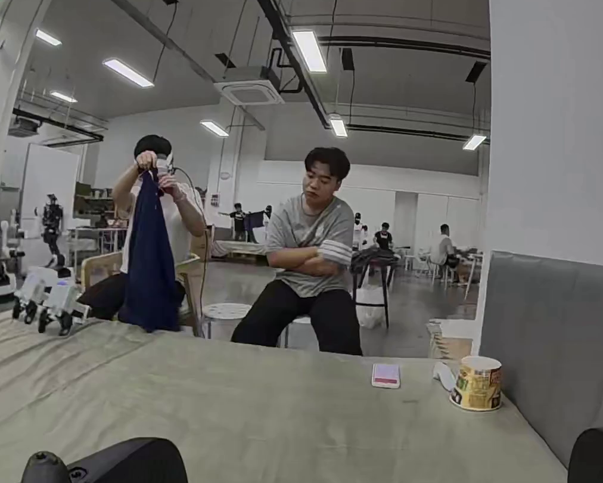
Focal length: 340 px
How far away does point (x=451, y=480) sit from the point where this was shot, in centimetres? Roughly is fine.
42cm
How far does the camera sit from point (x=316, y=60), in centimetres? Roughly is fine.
464cm
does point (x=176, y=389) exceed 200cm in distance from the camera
no
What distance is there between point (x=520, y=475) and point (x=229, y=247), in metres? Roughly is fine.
8.26m
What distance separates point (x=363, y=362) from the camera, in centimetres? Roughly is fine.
99cm
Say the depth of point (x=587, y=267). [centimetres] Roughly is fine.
46cm
